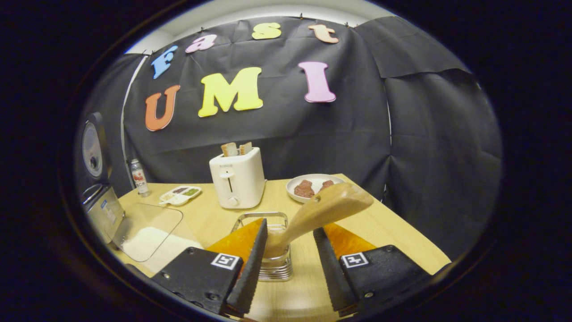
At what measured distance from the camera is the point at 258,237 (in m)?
0.107

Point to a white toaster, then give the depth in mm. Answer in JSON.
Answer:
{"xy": [236, 176], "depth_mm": 360}

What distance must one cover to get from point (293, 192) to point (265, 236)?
363mm

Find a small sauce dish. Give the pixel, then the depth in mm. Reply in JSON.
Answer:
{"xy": [180, 195], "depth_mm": 445}

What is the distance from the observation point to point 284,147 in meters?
0.698

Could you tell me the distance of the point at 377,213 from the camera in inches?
11.78

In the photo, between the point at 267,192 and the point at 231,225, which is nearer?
the point at 231,225

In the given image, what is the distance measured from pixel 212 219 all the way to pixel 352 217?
369 mm

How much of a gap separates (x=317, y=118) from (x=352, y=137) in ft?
0.743

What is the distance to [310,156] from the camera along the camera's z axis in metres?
0.717

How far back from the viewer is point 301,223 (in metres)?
0.104

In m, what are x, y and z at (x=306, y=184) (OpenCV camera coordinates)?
(0.071, 0.087, 0.522)

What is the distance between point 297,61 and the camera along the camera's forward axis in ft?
1.995

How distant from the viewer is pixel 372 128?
2.280ft

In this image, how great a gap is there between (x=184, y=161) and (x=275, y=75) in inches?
28.31

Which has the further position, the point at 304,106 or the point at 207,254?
the point at 304,106

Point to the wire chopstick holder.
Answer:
(273, 263)

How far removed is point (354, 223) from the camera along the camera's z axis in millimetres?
285

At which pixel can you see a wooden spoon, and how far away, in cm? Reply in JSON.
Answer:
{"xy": [324, 210], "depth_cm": 8.9}

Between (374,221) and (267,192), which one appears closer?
(374,221)

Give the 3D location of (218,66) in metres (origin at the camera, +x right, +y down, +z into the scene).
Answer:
(-0.402, -0.644, 0.568)

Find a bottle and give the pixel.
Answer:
[138,176]
